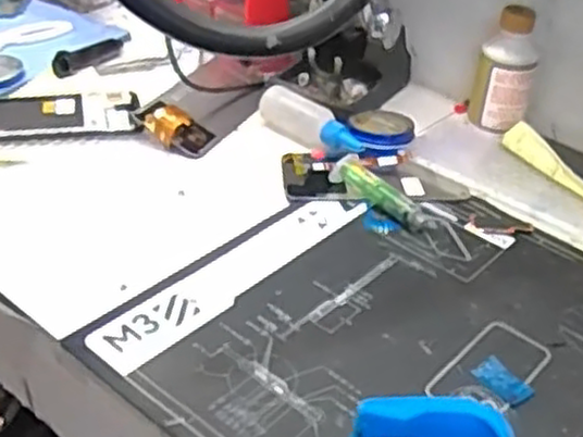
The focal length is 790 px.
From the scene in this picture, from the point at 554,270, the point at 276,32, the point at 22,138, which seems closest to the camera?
the point at 276,32

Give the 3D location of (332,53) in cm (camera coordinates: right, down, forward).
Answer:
(3.9, -15.6, 75.1)

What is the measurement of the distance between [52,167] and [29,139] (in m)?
0.033

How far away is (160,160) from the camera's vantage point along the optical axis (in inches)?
26.86

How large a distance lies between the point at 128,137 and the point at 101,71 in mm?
135

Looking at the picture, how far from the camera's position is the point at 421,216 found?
621 millimetres

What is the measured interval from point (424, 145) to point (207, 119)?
20.2 centimetres

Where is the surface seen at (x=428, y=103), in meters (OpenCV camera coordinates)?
(0.136, -0.114, 0.778)

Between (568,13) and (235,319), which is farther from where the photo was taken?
(568,13)

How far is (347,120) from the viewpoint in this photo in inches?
27.87

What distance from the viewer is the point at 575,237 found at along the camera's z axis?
61.6 centimetres

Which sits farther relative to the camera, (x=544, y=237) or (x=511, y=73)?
(x=511, y=73)

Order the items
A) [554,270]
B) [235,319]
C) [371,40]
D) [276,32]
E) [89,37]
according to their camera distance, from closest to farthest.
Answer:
1. [276,32]
2. [235,319]
3. [554,270]
4. [371,40]
5. [89,37]

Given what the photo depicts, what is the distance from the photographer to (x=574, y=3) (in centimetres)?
67.2

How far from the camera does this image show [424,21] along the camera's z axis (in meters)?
0.766

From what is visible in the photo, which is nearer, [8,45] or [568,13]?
[568,13]

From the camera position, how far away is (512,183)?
659 millimetres

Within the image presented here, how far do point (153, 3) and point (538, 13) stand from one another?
0.441 metres

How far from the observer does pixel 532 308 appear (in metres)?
0.547

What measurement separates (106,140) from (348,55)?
0.240 meters

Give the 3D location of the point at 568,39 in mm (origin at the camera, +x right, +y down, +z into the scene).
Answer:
(246, -159, 690)

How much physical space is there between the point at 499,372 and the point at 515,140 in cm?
25.1

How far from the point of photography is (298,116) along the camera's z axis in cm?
71.2
